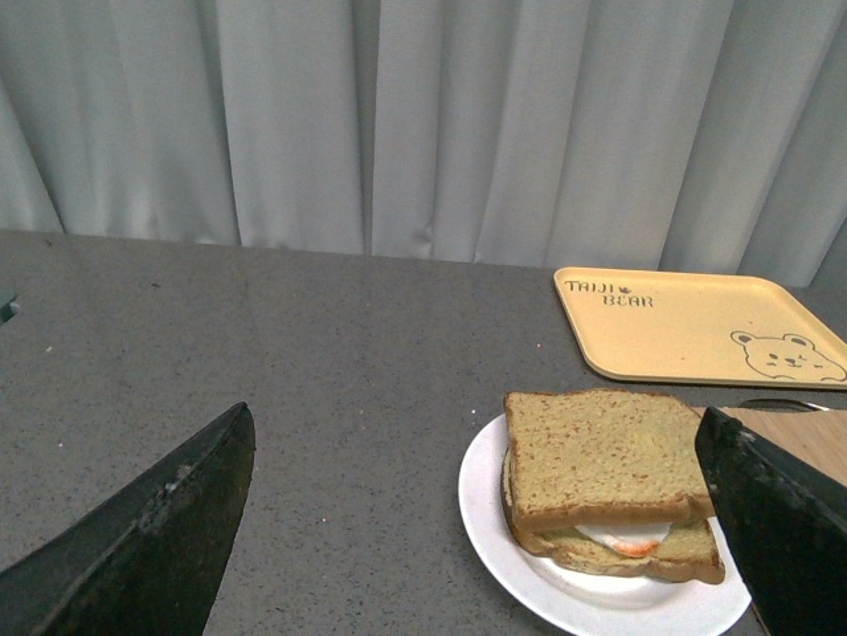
To get the tool pointing straight at the plate at 584,603, which way do I go and by how much?
Right by 0.09m; down by 0.24m
Along the viewing direction, how far away is the plate at 584,603?
Approx. 0.32m
